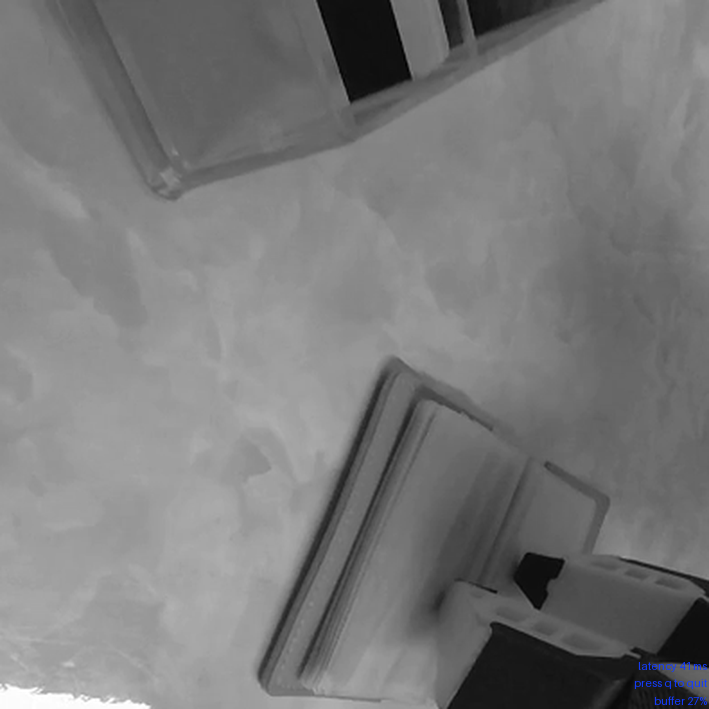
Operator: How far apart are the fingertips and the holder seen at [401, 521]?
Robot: about 13.5 cm
